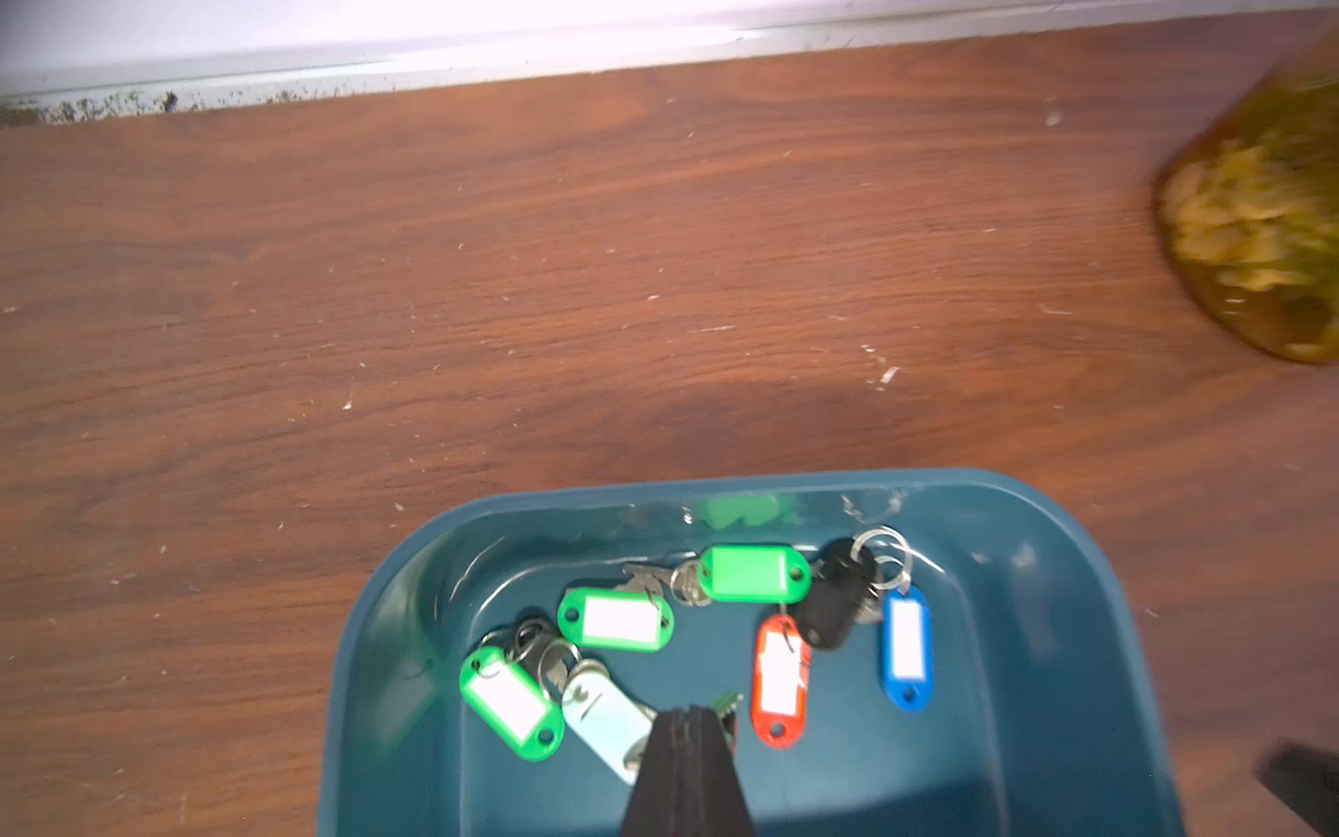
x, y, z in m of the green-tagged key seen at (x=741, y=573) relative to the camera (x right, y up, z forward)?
(0.030, -0.048, 0.199)
